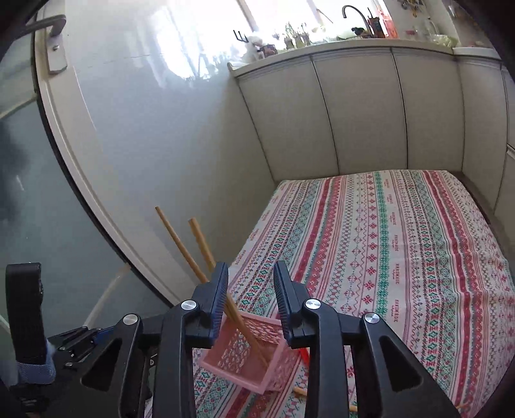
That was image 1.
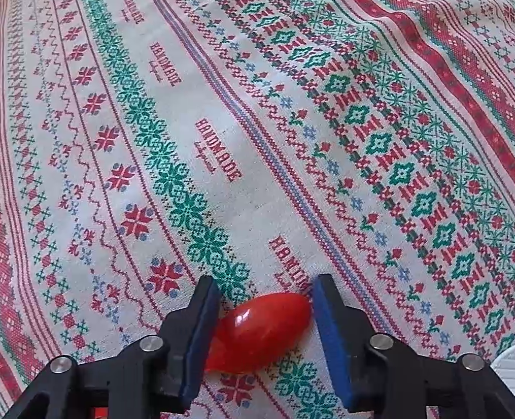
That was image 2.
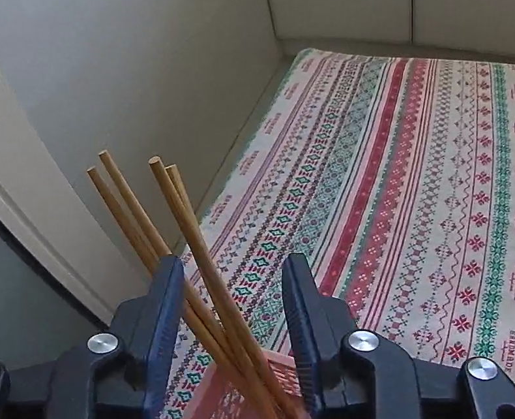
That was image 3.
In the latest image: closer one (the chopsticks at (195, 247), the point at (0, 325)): The chopsticks at (195, 247).
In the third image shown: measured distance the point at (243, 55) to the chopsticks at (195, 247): 86 cm.
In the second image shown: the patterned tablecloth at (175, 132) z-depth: 17 cm.
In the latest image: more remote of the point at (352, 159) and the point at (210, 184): The point at (210, 184).
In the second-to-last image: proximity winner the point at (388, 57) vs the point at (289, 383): The point at (289, 383).
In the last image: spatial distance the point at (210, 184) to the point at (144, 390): 85 cm.
